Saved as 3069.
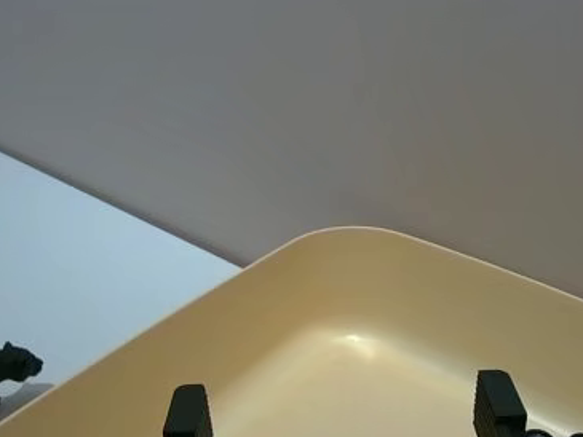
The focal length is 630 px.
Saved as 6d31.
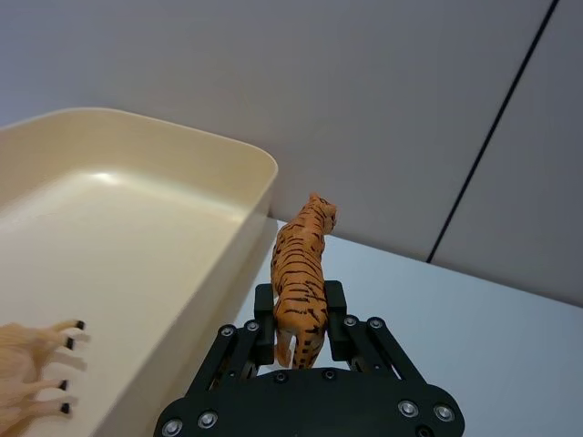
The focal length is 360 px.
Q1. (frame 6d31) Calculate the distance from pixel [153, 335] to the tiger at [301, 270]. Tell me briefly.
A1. The distance separating pixel [153, 335] and the tiger at [301, 270] is roughly 171 millimeters.

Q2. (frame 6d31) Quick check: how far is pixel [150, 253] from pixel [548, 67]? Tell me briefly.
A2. Pixel [548, 67] lies at a distance from pixel [150, 253] of about 360 millimeters.

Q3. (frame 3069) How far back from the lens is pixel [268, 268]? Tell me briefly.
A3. From the lens, pixel [268, 268] is about 356 millimeters away.

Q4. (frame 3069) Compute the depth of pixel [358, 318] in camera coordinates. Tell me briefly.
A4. In camera coordinates, pixel [358, 318] has a depth of 397 millimeters.

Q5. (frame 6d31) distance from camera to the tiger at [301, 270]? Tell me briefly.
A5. The camera is separated from the tiger at [301, 270] by 164 millimeters.

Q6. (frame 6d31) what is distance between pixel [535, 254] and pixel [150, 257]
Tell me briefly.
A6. The 3D distance between pixel [535, 254] and pixel [150, 257] comes to 368 millimeters.

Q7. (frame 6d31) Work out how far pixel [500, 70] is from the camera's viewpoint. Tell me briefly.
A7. The distance from the camera to pixel [500, 70] is 271 millimeters.

